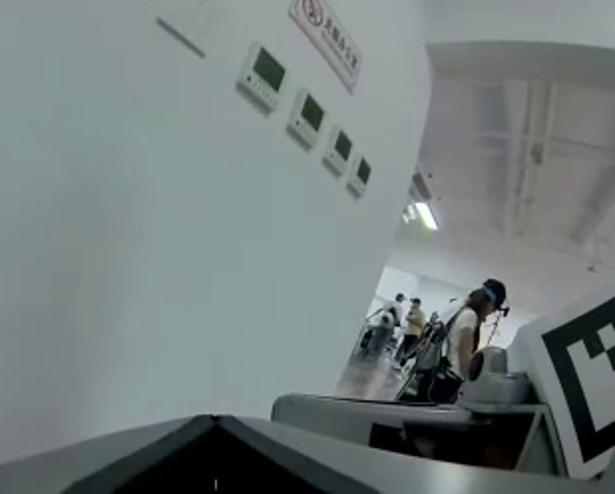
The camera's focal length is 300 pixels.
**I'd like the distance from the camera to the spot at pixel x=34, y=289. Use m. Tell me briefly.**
The spot at pixel x=34, y=289 lies at roughly 0.254 metres from the camera.

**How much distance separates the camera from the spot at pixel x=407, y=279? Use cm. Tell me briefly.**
The camera sees the spot at pixel x=407, y=279 at a depth of 647.6 centimetres.

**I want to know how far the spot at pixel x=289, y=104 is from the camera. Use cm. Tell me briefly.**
The spot at pixel x=289, y=104 lies at roughly 54.8 centimetres from the camera.

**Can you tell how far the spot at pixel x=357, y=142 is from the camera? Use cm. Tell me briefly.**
Relative to the camera, the spot at pixel x=357, y=142 sits at a depth of 77.5 centimetres.

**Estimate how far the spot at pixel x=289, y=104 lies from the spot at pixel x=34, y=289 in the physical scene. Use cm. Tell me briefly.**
The distance from the spot at pixel x=34, y=289 to the spot at pixel x=289, y=104 is 51.7 centimetres.

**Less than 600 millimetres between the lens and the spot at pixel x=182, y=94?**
yep

